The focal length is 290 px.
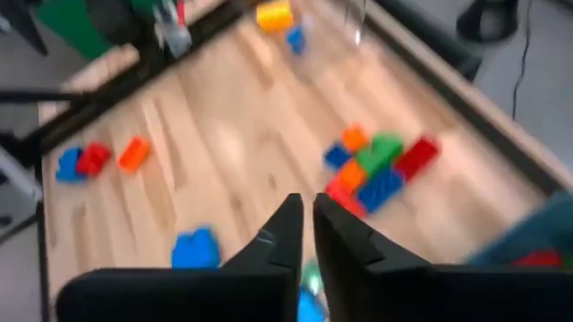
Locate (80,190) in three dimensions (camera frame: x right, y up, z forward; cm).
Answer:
(-41.7, -6.4, 58.5)

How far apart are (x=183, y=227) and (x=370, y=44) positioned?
0.442 m

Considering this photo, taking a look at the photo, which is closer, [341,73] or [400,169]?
[400,169]

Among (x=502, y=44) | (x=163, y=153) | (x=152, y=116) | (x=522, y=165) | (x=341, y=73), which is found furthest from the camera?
(x=502, y=44)

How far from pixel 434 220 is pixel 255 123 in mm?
315

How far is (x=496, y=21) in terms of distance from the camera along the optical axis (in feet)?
4.151

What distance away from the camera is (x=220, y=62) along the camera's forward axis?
0.599 metres

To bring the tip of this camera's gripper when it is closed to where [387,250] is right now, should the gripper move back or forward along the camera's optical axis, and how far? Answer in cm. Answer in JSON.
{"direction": "back", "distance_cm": 4.4}

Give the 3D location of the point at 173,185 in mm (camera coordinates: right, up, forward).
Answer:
(-199, -48, 517)

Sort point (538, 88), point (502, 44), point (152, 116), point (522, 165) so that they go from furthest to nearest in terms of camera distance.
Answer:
point (502, 44), point (538, 88), point (152, 116), point (522, 165)

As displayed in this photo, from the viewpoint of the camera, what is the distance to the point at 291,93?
0.513m

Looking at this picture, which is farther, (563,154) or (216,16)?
(563,154)

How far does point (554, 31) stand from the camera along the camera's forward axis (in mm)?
1248

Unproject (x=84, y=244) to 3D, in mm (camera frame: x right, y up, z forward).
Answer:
(-368, -158, 528)

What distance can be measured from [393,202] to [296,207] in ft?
1.100

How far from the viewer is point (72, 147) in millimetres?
644

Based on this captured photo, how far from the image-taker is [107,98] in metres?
0.632

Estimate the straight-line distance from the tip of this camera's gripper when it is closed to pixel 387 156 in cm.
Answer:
30.3

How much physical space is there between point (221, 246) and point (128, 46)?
0.436 meters

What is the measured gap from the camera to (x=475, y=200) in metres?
0.362

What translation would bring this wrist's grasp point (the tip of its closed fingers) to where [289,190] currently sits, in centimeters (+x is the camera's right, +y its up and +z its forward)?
(-0.4, -3.1, 33.6)

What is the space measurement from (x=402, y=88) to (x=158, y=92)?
48.7cm

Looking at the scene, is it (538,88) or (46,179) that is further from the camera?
(538,88)

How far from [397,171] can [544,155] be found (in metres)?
0.175

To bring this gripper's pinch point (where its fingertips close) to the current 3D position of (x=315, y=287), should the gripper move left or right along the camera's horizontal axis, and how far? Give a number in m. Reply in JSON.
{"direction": "right", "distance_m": 0.028}

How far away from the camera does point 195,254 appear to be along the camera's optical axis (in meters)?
0.418

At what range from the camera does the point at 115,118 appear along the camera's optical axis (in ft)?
2.079
